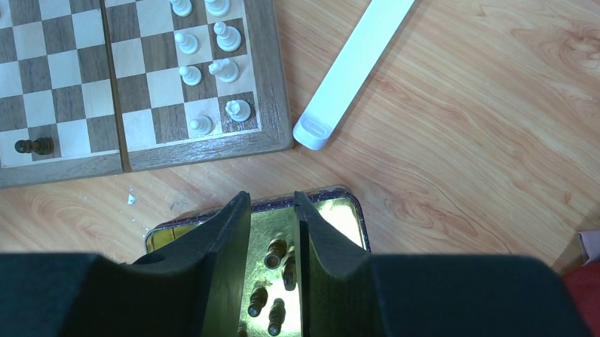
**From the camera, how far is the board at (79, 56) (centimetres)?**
Somewhere near 28.3cm.

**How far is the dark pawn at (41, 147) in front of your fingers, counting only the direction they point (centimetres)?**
Roughly 10.7cm ahead of the tips.

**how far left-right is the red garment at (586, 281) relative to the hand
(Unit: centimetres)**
Best guess: 23.5cm right.

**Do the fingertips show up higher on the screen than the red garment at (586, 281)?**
Yes.

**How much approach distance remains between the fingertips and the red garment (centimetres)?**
Estimated 0.6cm.

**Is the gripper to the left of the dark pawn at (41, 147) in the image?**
no

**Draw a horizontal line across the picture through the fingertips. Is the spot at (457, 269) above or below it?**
In the picture, the spot at (457, 269) is below the fingertips.

